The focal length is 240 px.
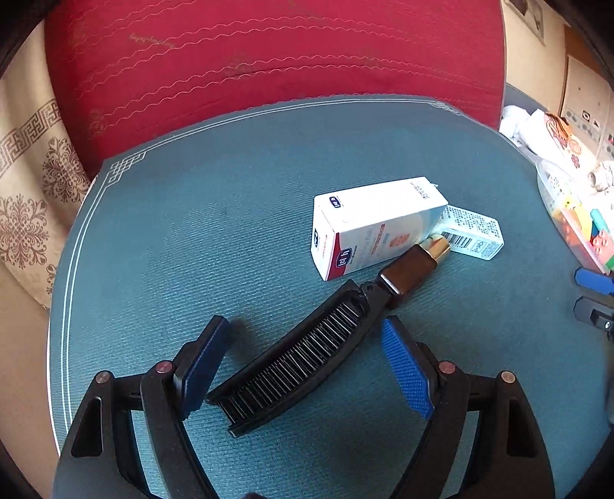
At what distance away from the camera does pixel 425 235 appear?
0.131 m

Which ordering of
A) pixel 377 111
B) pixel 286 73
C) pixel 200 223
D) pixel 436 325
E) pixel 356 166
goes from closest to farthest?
pixel 436 325
pixel 200 223
pixel 356 166
pixel 377 111
pixel 286 73

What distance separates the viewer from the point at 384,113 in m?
0.319

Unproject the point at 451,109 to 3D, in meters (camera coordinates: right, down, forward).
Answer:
(0.350, -0.346, 0.391)

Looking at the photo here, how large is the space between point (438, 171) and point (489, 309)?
15.9 centimetres

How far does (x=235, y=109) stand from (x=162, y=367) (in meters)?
0.465

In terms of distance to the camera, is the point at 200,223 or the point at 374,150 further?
the point at 374,150

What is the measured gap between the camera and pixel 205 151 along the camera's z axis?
0.823 feet

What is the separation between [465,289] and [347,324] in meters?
0.091

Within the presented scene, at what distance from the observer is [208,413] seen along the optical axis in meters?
0.091

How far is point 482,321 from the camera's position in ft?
0.374

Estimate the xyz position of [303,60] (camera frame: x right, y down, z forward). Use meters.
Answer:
(0.002, -0.407, 0.362)

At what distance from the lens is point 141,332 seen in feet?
0.382

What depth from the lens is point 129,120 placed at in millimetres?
300

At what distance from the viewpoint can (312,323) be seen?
10.6cm

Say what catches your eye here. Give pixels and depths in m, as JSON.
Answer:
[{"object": "small pale box", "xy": [472, 232], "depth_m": 0.128}, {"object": "gold cap", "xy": [438, 247], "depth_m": 0.130}, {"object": "teal mat", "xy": [230, 214], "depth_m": 0.175}, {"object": "black folding comb", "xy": [299, 361], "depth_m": 0.097}]

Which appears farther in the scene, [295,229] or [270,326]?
[295,229]

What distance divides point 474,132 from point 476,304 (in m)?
0.387
